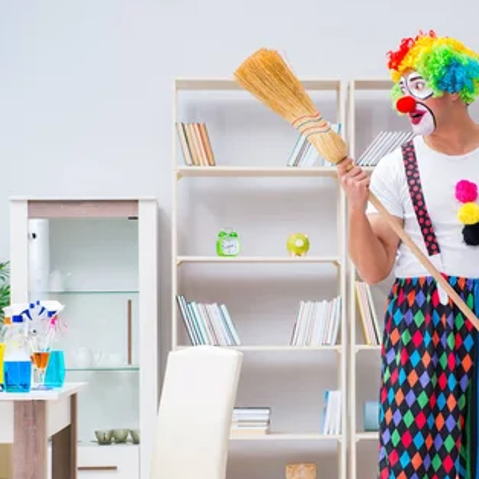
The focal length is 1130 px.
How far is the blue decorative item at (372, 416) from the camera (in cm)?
467.2
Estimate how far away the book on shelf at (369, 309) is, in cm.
464.8
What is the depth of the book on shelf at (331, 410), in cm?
462.9
